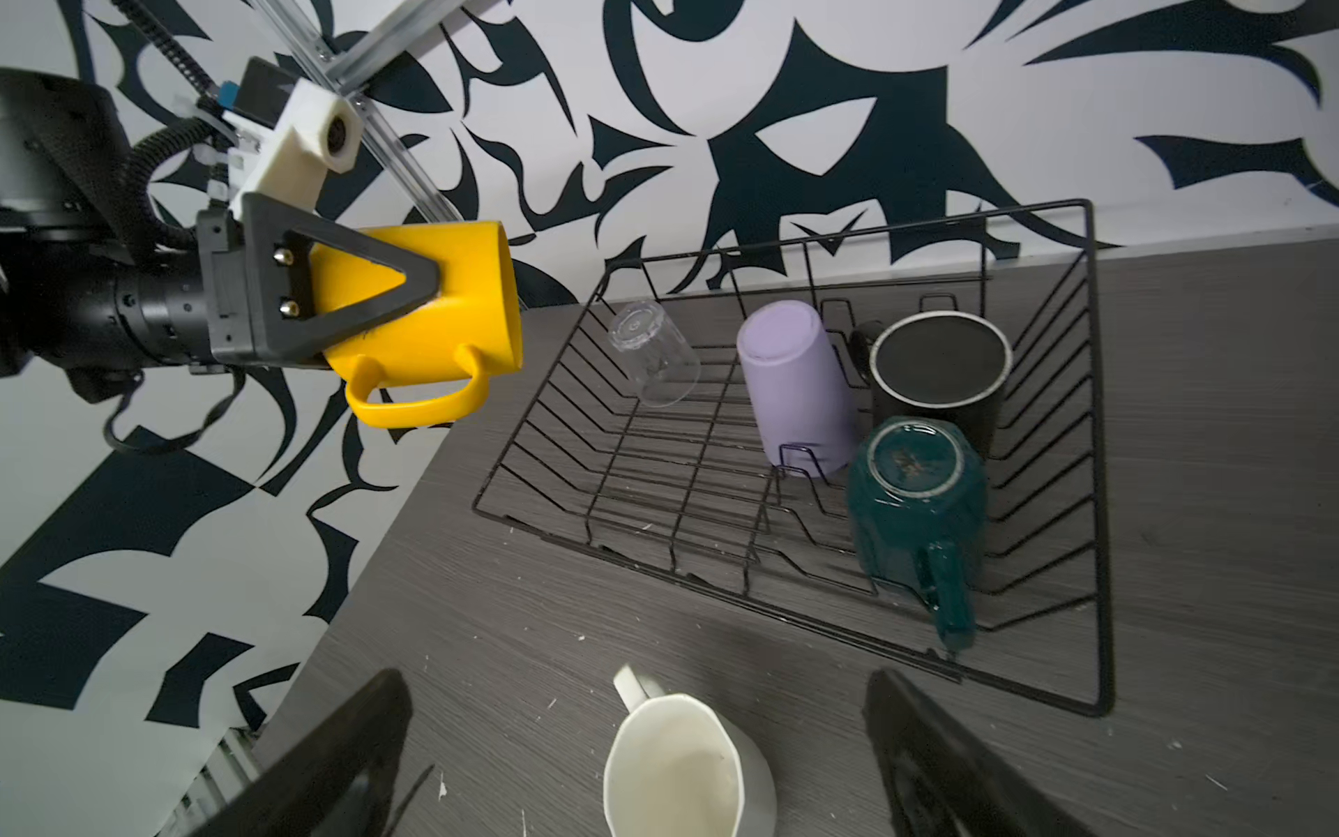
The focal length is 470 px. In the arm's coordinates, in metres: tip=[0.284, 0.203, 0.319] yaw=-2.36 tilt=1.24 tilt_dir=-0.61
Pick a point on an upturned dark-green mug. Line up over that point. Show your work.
Upturned dark-green mug: pixel (916, 500)
Going straight down, the gripper lands at: (872, 819)
Gap right in the image: about 0.077 m
Gap up in the image: about 0.116 m
Image right, in the arm's axes = (cos(yaw), sin(yaw)) = (cos(-2.36), sin(-2.36)) = (-0.710, -0.704)
Image up, in the arm's axes = (-sin(yaw), cos(yaw)) = (0.704, -0.710)
Move = gap right * image right + gap up * image up = 0.077 * (-0.710, -0.704) + 0.116 * (0.704, -0.710) = (0.027, -0.137) m
Goal = tip + move = (0.284, 0.203) + (0.027, -0.137) = (0.311, 0.066) m
Distance to move = sqrt(0.027^2 + (-0.137)^2) = 0.140 m
Lined up before the move (within 0.02 m)? 0.140 >= 0.02, so no
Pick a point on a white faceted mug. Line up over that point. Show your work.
White faceted mug: pixel (680, 767)
Going straight down, the gripper lands at: (872, 819)
Gap right in the image: about -0.114 m
Gap up in the image: about 0.027 m
Image right, in the arm's axes = (cos(yaw), sin(yaw)) = (cos(-2.36), sin(-2.36)) = (-0.710, -0.704)
Image up, in the arm's axes = (-sin(yaw), cos(yaw)) = (0.704, -0.710)
Move = gap right * image right + gap up * image up = -0.114 * (-0.710, -0.704) + 0.027 * (0.704, -0.710) = (0.100, 0.061) m
Goal = tip + move = (0.284, 0.203) + (0.100, 0.061) = (0.384, 0.264) m
Distance to move = sqrt(0.100^2 + 0.061^2) = 0.117 m
Lined up before the move (within 0.02 m)? 0.117 >= 0.02, so no
